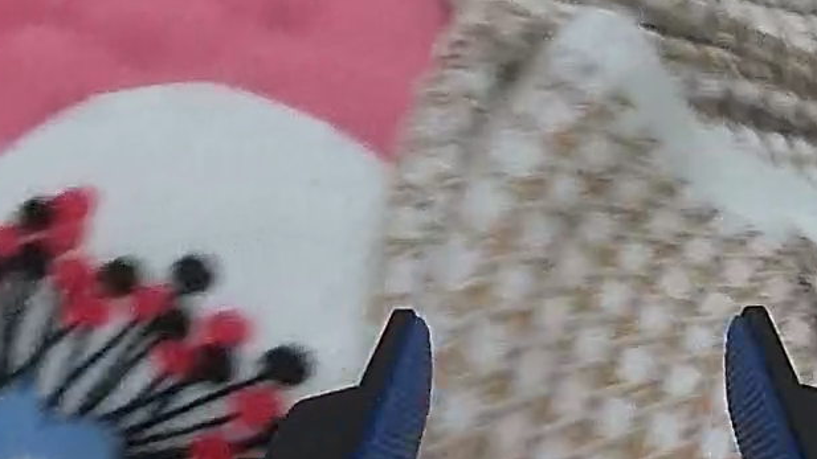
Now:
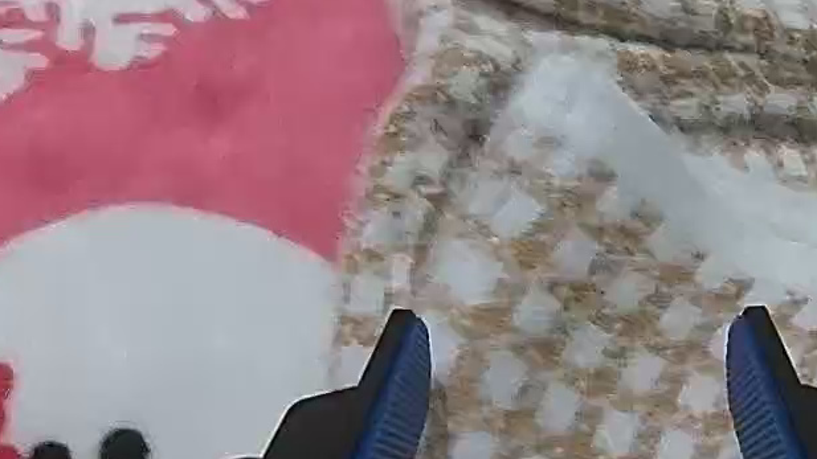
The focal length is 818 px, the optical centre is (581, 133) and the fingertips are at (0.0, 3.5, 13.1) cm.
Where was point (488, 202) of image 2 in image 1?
[533, 105]
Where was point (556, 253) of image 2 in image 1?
[585, 149]
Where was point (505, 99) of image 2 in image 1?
[543, 42]
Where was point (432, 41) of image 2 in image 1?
out of view
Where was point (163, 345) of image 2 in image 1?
[239, 195]
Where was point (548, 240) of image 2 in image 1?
[580, 138]
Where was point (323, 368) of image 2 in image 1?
[377, 232]
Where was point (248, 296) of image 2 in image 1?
[314, 168]
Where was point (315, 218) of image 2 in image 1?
[373, 120]
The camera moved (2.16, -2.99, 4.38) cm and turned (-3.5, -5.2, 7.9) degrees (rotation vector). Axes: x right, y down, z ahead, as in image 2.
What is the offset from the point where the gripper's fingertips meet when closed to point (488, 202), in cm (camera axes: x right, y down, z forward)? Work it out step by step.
Match in image 1: (533, 105)
Lens distortion: small
Without the rotation = (533, 105) rotated by (3.5, 5.2, -7.9) degrees = (600, 57)
Shift in y = 57 − 202 = -145 px
Pixels from centre = 57 − 133 = -76 px
Depth = (focal length × move down − pixels from centre × move ahead) / shift = (818 × (-2.99) − (-76) × 4.38) / (-145) = (-2445.82 − (-332.88)) / (-145) = -2112.94 / (-145) = 14.6 cm
Right of the camera = (x − centre x) × depth / focal length = (488 − 581) × 14.6 / 818 = -1.7 cm
Down from the camera = (y − centre y) × depth / focal length = (202 − 133) × 14.6 / 818 = 1.2 cm
Offset = (right, down, depth) − fingertips = (-1.7, 1.2, 14.6) − (0.0, 3.5, 13.1) = (-1.7, -2.3, 1.5) cm
Is that point where the fingertips would close? no
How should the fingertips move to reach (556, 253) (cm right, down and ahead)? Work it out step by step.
Match in image 1: (585, 149)
Lens distortion: small
Without the rotation = (585, 149) rotated by (3.5, 5.2, -7.9) degrees = (658, 93)
Shift in y = 93 − 253 = -160 px
Pixels from centre = 93 − 133 = -40 px
Depth = (focal length × move down − pixels from centre × move ahead) / shift = (818 × (-2.99) − (-40) × 4.38) / (-160) = (-2445.82 − (-175.2)) / (-160) = -2270.62 / (-160) = 14.2 cm
Right of the camera = (x − centre x) × depth / focal length = (556 − 581) × 14.2 / 818 = -0.4 cm
Down from the camera = (y − centre y) × depth / focal length = (253 − 133) × 14.2 / 818 = 2.1 cm
Offset = (right, down, depth) − fingertips = (-0.4, 2.1, 14.2) − (0.0, 3.5, 13.1) = (-0.4, -1.4, 1.1) cm
Is that point where the fingertips would close? maybe
